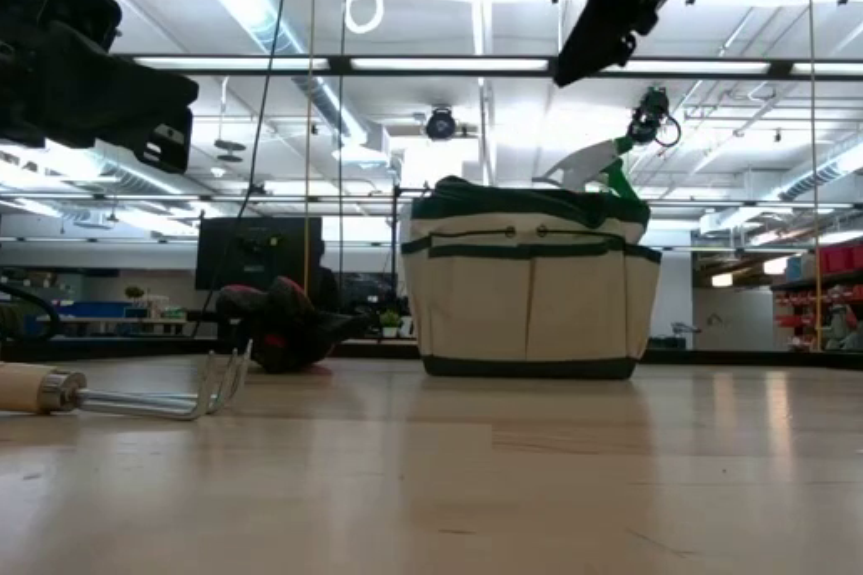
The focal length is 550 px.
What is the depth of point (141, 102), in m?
0.337
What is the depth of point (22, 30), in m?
0.324
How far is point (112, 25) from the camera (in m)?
0.398
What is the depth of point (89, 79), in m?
0.337
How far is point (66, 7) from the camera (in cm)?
35.9
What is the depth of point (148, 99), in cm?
33.5
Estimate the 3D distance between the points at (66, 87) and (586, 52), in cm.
37.3
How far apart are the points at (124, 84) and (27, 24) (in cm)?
7.8
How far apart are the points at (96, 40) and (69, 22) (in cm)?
2.0
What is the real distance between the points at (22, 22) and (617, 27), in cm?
41.8
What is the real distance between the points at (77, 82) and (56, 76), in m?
0.014
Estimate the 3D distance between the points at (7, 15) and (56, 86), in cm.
6.5
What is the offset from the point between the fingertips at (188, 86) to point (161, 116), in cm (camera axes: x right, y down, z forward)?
-2.5, 1.5, 1.3
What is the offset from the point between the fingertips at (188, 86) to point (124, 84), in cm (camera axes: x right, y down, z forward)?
-3.3, 0.2, -1.0
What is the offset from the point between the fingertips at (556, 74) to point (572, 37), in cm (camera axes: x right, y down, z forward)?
1.1, -2.0, -3.0
